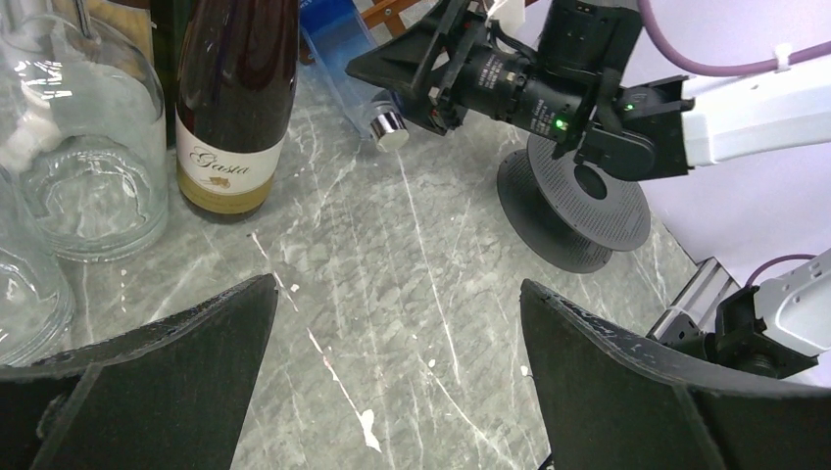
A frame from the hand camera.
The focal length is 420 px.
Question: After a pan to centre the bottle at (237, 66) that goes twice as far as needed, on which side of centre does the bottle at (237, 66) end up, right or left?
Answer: right

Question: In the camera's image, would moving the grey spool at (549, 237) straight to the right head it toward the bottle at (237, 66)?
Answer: no

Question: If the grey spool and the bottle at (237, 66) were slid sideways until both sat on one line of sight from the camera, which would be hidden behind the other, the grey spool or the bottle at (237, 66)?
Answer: the grey spool

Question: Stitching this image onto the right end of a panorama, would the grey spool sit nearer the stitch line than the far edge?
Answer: no

